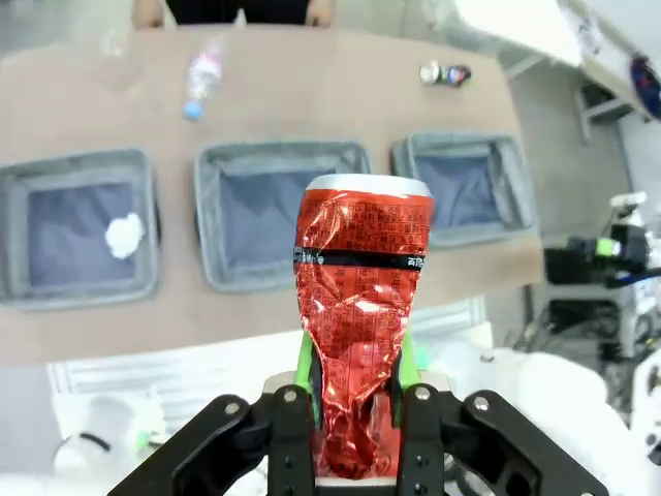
The distance from the camera to the surface at 448,64 is 31.2 in.
The surface at 155,226 lies at roughly 20.0 in from the camera.
The extra depth of the surface at 293,194 over the surface at 129,186 is 3.7 in.
Comparing the surface at 329,403 with the surface at 189,123, the nearer to the camera is the surface at 329,403.
The camera sees the surface at 233,100 at a depth of 24.2 in.
The vector from the surface at 233,100 to the surface at 155,226 has a length of 10.6 in.
